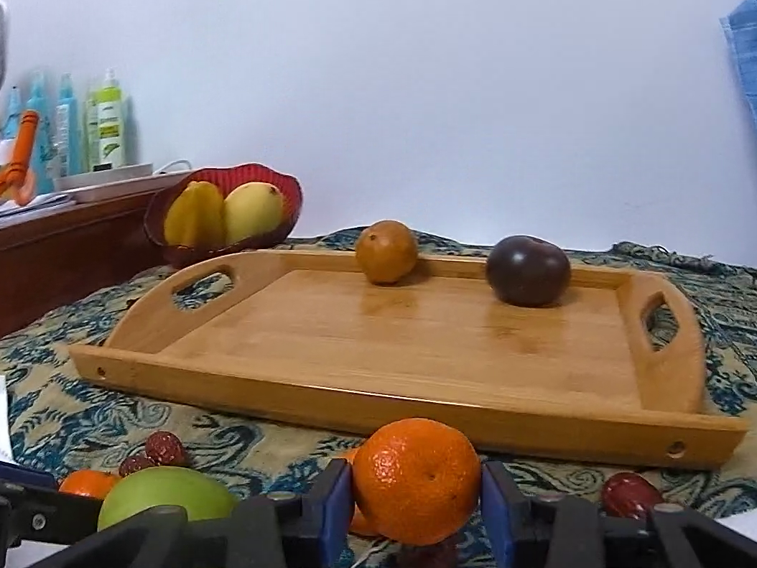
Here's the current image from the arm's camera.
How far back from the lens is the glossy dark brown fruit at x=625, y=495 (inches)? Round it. Approximately 8 in.
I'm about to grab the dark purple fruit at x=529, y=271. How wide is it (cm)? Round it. Maybe 6 cm.
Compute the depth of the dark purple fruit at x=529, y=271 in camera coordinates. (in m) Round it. 0.39 m.
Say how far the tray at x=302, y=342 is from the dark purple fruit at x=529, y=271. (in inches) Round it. roughly 7 in
